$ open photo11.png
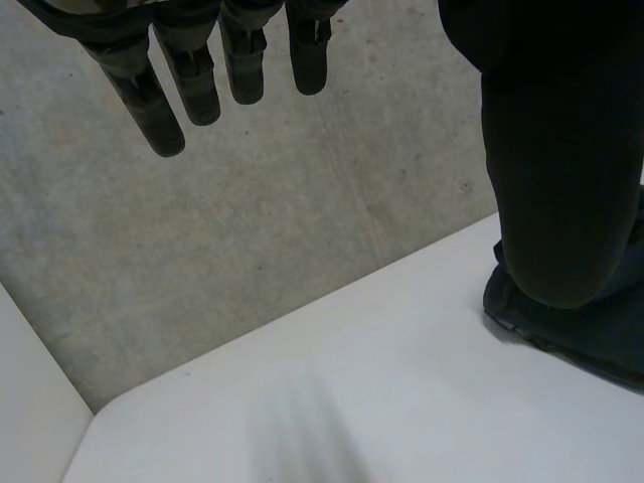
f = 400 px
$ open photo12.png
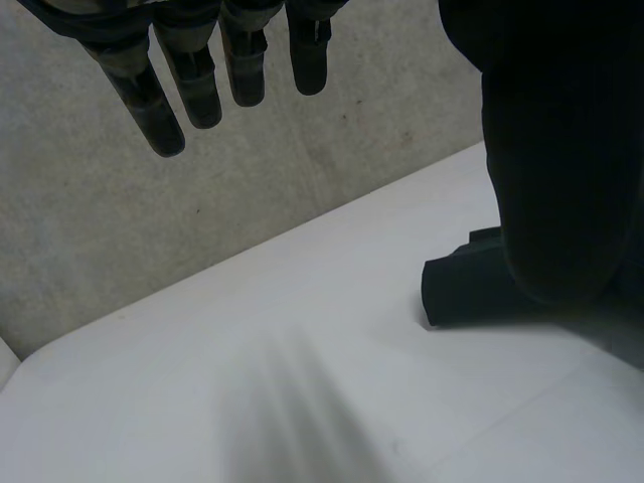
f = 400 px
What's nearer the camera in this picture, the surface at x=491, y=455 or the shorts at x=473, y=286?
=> the surface at x=491, y=455
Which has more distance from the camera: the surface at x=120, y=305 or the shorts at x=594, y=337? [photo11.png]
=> the surface at x=120, y=305
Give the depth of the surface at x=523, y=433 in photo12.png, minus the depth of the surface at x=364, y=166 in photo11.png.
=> -47.7 cm
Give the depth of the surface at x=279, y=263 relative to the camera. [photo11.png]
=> 69.9 cm
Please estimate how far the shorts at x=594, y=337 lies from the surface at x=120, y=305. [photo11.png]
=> 64.4 cm
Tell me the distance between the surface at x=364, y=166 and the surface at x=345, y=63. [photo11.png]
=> 17.4 cm
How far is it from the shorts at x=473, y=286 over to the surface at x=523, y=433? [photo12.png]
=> 10.9 cm
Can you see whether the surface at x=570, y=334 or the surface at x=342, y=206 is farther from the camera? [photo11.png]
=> the surface at x=342, y=206
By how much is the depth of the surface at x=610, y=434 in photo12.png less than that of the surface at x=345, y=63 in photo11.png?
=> 44.9 cm
